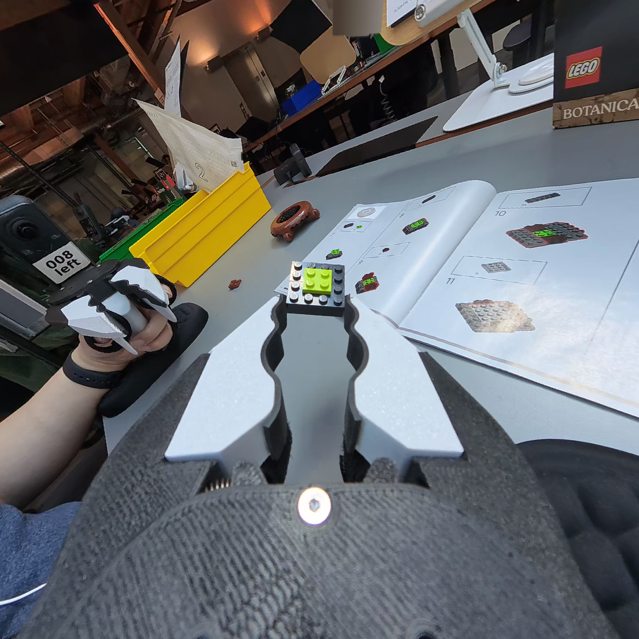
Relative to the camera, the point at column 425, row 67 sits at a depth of 1762 mm.
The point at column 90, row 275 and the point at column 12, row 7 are 5717 mm apart.
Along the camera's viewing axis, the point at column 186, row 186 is 1086 mm out.
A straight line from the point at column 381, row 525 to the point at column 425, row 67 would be 2506 mm long.
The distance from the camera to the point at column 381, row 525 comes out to 48 mm.
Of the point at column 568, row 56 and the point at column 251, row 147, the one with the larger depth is the point at column 251, row 147.
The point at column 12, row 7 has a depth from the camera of 3152 mm.
